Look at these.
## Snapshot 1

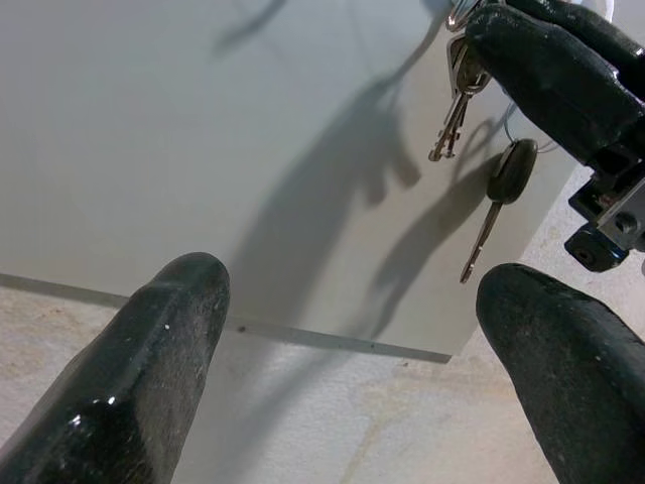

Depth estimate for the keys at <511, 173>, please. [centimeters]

20.0

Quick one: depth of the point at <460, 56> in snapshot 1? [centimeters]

15.2

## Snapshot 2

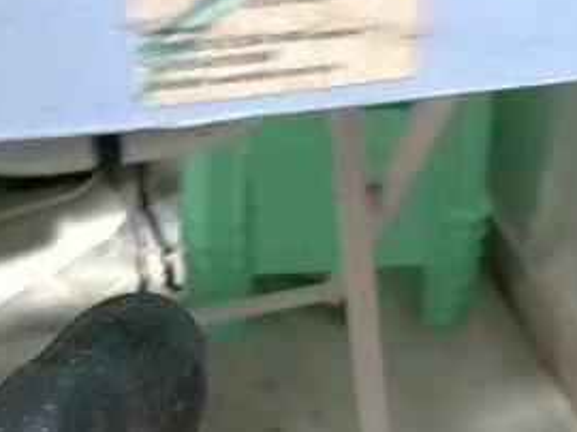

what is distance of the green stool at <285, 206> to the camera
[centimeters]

96.7

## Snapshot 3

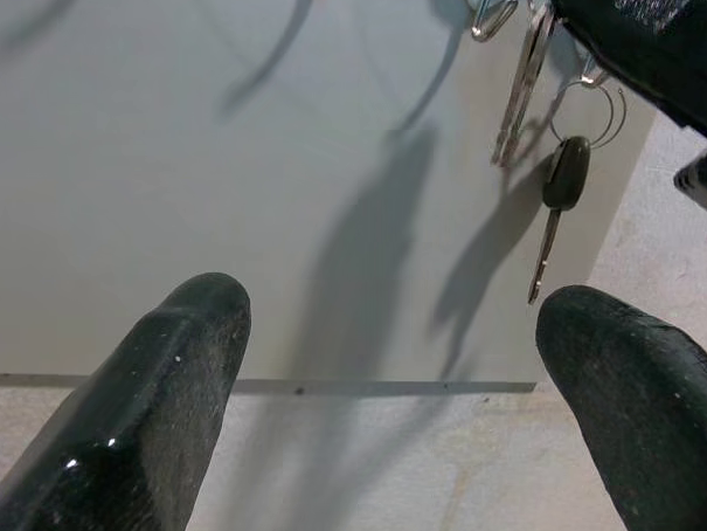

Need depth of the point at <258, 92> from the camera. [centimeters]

16.9

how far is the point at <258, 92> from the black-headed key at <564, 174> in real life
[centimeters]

13.3

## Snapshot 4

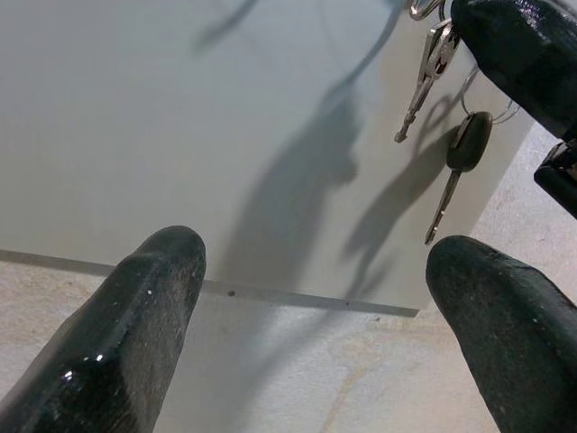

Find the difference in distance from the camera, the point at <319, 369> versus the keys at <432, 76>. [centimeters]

9.9

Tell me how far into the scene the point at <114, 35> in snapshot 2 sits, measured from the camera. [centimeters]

10.5

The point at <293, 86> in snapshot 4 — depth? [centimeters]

17.1

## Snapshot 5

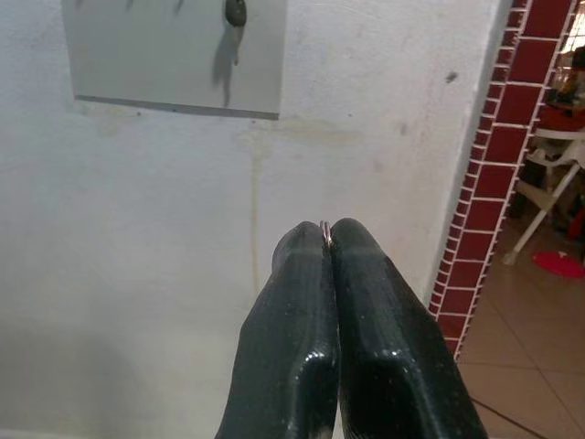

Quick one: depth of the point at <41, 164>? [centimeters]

56.3

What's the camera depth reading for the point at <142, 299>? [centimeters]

64.6

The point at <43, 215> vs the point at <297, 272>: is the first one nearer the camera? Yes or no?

no

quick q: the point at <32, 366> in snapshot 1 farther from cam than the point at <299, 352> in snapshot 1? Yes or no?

no

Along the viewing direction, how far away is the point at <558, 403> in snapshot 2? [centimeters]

94.8

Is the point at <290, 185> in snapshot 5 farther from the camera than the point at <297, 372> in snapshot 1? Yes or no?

yes

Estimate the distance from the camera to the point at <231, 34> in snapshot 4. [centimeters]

15.3

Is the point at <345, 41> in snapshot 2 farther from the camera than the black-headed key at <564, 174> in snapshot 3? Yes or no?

no

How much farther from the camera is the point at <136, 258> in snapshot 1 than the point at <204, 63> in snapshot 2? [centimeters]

6.5

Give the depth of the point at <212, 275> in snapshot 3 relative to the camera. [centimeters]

9.8

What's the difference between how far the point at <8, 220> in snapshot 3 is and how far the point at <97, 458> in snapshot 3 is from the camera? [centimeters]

10.3

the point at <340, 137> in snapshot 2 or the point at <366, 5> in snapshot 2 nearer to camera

point at <366, 5> in snapshot 2

